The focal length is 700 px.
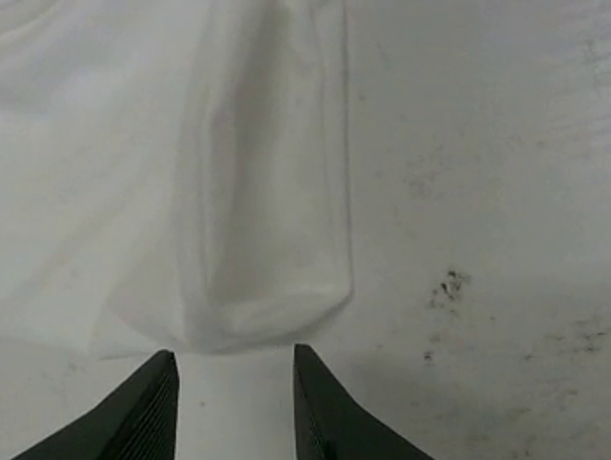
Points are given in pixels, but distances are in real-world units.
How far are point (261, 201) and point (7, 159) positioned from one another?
4.47 inches

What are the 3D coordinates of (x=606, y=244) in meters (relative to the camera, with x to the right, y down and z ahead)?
(0.063, 0.003, 0.149)

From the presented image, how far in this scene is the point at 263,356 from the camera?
0.193 m

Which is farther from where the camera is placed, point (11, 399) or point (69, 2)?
point (11, 399)

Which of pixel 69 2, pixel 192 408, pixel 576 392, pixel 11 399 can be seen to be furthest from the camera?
pixel 11 399

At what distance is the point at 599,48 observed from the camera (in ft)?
0.491

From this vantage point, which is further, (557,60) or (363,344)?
(363,344)

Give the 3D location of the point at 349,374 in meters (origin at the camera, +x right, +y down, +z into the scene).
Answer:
(0.011, 0.038, 0.180)

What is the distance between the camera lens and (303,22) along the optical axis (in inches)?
7.24

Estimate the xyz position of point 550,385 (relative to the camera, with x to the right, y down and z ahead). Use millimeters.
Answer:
(54, 34, 155)

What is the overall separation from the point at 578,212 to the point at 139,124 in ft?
0.422

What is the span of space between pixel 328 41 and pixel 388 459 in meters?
0.121

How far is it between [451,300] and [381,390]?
0.030 m

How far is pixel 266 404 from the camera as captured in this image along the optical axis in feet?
0.632

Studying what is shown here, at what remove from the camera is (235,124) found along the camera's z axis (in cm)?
18.7

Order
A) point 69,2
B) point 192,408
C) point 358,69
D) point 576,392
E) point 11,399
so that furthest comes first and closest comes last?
point 11,399
point 69,2
point 192,408
point 358,69
point 576,392

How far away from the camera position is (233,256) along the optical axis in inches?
7.49

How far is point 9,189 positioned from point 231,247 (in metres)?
0.105

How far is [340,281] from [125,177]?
0.081 meters

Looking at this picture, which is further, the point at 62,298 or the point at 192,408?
the point at 62,298

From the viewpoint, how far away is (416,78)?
170 millimetres

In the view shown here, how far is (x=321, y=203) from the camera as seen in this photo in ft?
0.597

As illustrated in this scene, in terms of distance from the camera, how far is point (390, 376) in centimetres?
17.4
